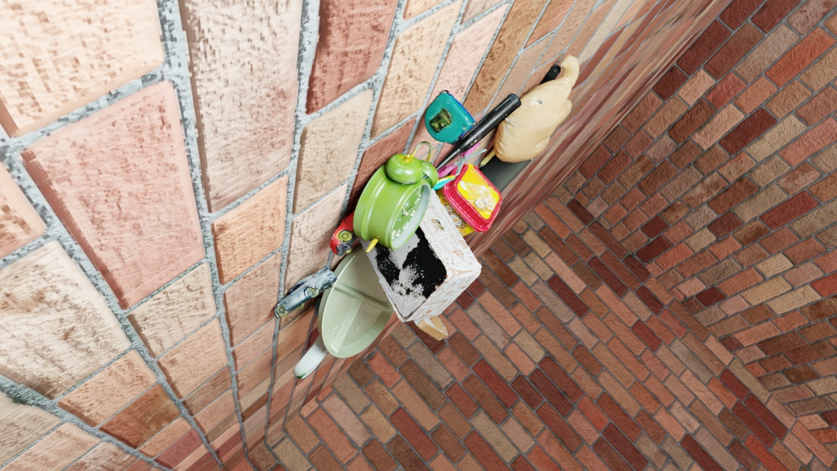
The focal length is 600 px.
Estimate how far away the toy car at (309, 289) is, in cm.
93.7
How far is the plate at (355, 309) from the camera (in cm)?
108.5
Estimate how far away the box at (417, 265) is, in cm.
95.7
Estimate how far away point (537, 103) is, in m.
1.021
